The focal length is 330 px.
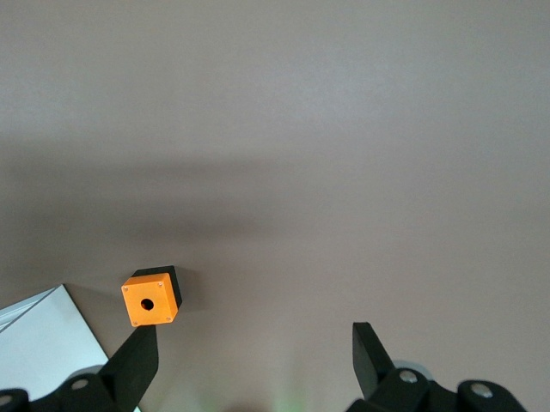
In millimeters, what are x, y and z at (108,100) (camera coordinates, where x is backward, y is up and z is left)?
(-530, 171, 270)

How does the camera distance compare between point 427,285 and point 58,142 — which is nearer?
point 58,142

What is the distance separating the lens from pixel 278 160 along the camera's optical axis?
0.555 m

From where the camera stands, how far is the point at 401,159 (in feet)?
1.822

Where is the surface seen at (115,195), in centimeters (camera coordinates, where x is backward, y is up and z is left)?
(-56.9, 2.1, 27.8)

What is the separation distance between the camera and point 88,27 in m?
0.503

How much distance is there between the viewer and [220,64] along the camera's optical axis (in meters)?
0.517

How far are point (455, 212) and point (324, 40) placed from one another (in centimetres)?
36.4

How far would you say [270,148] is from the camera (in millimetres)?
550

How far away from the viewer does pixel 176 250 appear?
1.955 ft

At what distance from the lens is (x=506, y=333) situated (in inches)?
25.18

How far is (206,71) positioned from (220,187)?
18.6cm

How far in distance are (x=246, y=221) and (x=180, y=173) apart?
0.455 feet

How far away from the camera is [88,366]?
593 millimetres

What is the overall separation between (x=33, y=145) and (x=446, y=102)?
681 millimetres

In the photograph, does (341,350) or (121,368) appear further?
(341,350)

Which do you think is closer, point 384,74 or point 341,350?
point 384,74

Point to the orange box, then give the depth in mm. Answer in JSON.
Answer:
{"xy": [150, 299], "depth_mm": 551}
